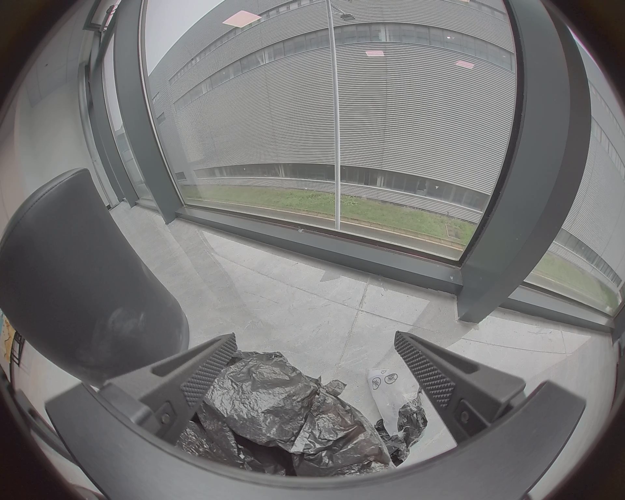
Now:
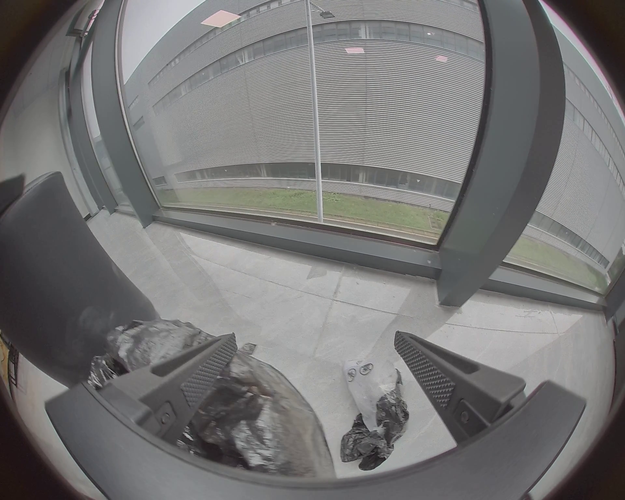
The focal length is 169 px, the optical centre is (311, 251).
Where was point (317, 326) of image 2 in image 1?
[343, 335]
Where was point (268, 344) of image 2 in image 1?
[295, 350]
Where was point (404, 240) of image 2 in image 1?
[429, 254]
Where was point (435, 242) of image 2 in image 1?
[457, 258]
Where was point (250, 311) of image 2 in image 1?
[277, 316]
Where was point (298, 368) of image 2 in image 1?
[323, 374]
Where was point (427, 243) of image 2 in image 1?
[450, 258]
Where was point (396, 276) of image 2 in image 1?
[419, 289]
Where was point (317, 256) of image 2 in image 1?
[343, 265]
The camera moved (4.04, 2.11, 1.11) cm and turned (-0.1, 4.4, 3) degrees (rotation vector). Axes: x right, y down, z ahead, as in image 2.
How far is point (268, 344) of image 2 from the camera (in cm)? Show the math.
In image 1: (295, 350)
Lens distortion: too large to triangulate
Depth ≈ 31.4 cm
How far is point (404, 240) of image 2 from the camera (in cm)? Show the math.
In image 1: (429, 254)
Lens distortion: too large to triangulate
Depth ≈ 42.6 cm
